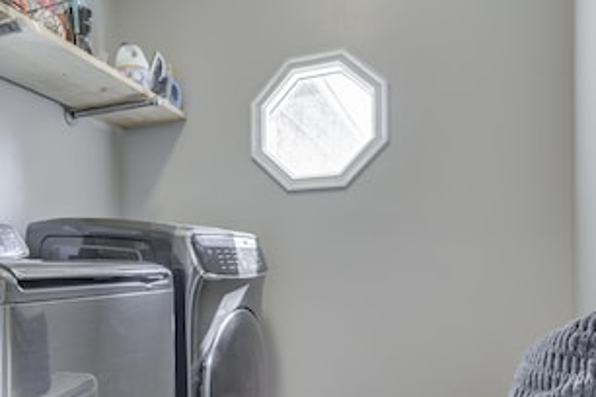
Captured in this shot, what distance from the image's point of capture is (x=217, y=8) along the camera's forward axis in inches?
101

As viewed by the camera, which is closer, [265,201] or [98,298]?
[98,298]

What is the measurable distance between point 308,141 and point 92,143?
1.05 metres

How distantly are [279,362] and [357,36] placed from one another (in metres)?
1.46

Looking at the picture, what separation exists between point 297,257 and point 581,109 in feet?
3.60

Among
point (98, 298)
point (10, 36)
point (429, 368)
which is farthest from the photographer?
point (429, 368)

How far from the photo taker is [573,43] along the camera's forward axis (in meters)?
2.21

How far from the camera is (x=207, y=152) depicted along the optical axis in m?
2.49

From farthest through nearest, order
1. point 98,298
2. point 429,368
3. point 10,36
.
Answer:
1. point 429,368
2. point 10,36
3. point 98,298

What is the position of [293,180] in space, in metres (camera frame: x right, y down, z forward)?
(-0.05, -0.07, 2.37)

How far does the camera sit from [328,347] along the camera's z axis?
2237 mm

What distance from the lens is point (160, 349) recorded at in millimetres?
1222

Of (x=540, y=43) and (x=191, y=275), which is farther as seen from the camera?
(x=540, y=43)

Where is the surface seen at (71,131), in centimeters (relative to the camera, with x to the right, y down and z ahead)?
(-107, -32, 226)

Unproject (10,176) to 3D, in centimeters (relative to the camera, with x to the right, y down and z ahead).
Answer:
(-115, -10, 185)

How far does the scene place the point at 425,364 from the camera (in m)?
2.15

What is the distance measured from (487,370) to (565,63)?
1.16m

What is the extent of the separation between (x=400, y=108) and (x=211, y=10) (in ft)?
3.36

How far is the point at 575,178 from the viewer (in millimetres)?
2123

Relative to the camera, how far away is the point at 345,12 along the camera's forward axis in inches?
95.8

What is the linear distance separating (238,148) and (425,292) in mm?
1033

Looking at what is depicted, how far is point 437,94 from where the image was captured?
7.54 feet

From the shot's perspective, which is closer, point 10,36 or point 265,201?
point 10,36
